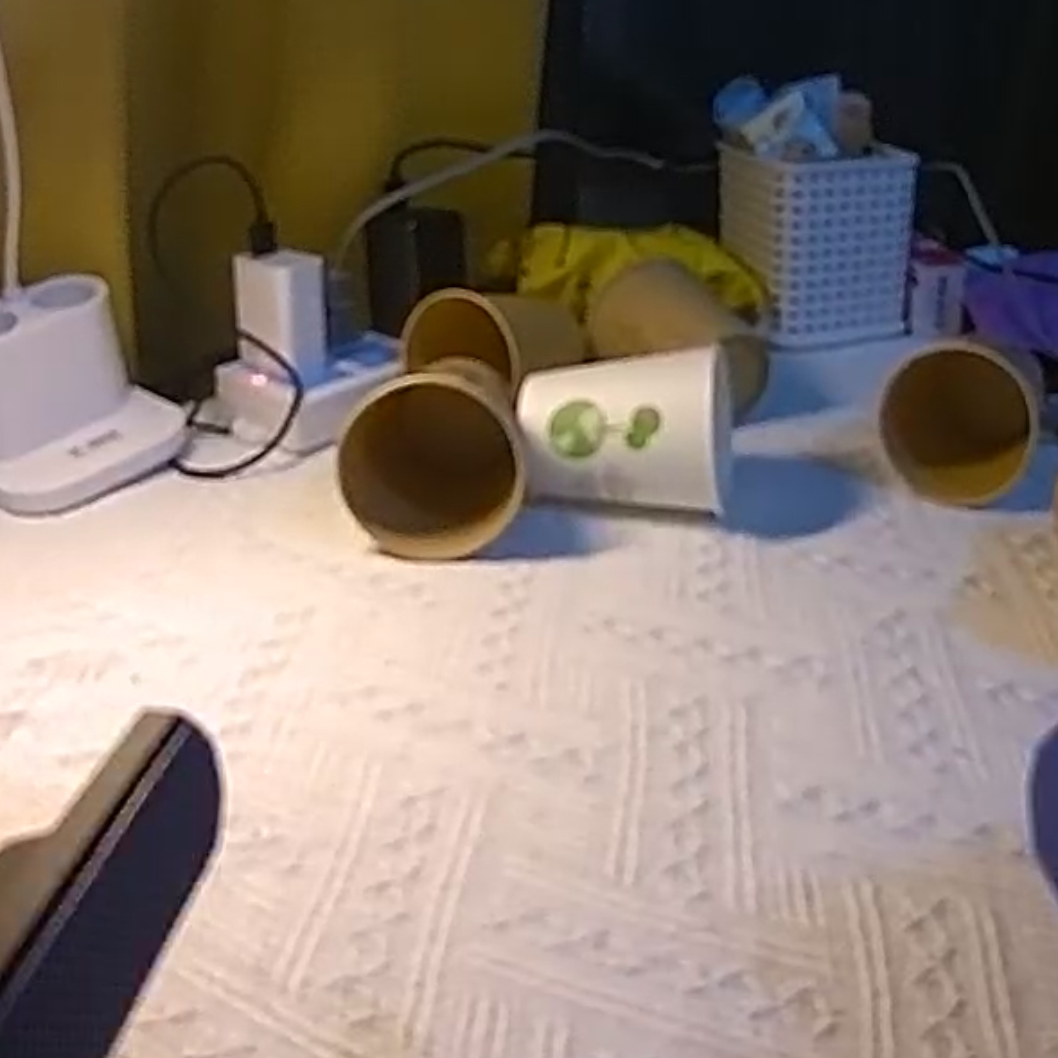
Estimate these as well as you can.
(1) One statement says the white basket located at (827, 232) is right of the image centre; another says it is left. Which should be accepted, the first or the second? Format: JSON
Solution: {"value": "the first"}
(2) To pass between the brown paper cup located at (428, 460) and the desk lamp without going around either, which side of the desk lamp should the fingers skim past, right or left? Format: JSON
Solution: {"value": "right"}
(3) Which side edge of the image, left or right, would the desk lamp reach if pushed sideways along the longest route out? Format: JSON
Solution: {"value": "right"}
(4) If an object at the centre and the white basket located at (827, 232) were listed from left to right, would the white basket located at (827, 232) be listed after or before the centre object? Format: JSON
Solution: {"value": "after"}
